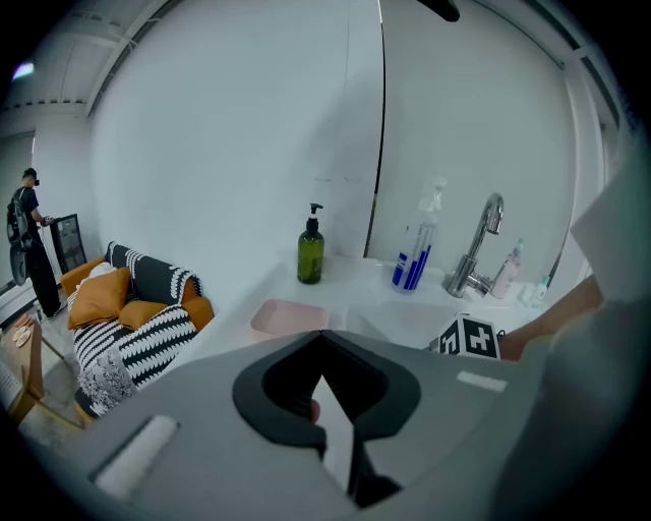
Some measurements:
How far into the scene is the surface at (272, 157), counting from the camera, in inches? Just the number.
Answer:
13.8
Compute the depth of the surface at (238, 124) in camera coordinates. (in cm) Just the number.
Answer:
32.8
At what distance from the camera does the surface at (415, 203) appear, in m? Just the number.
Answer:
0.472
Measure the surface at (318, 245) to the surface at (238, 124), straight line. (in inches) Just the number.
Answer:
16.9
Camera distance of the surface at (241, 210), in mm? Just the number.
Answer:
420
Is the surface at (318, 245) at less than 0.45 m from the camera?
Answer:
yes
